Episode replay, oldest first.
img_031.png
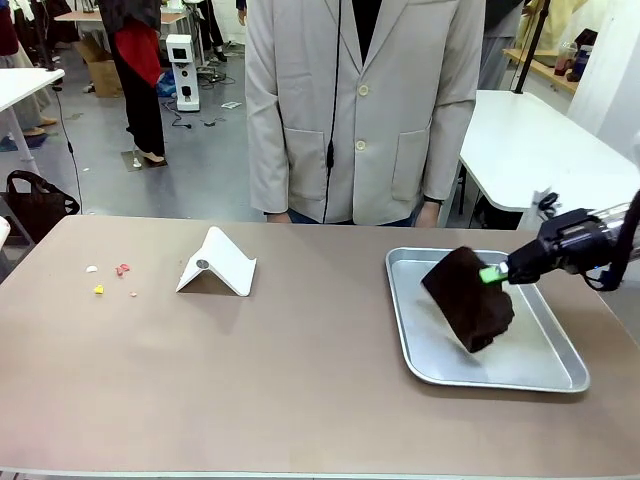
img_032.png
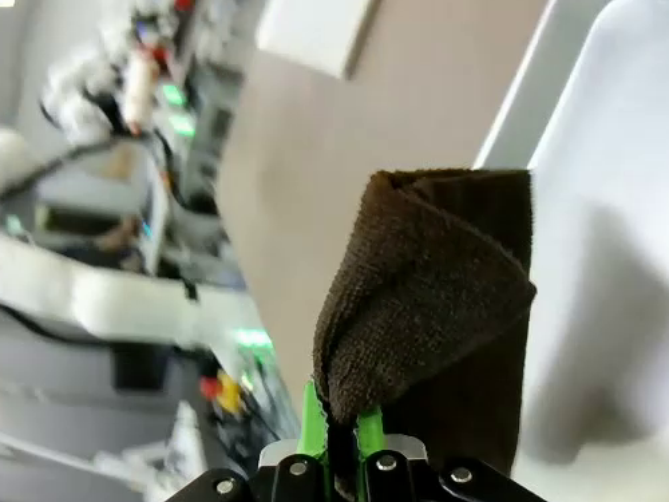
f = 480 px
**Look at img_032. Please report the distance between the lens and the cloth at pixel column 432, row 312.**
124mm

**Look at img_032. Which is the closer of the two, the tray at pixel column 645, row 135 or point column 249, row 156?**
the tray at pixel column 645, row 135

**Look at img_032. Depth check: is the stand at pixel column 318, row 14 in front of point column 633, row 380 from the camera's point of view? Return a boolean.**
false

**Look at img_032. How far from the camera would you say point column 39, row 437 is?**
2836mm

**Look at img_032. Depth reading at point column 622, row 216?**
214mm

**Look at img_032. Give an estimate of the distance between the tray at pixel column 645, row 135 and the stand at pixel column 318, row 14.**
393mm

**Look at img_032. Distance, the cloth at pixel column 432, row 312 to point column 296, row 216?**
468mm

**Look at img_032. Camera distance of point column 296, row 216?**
583mm

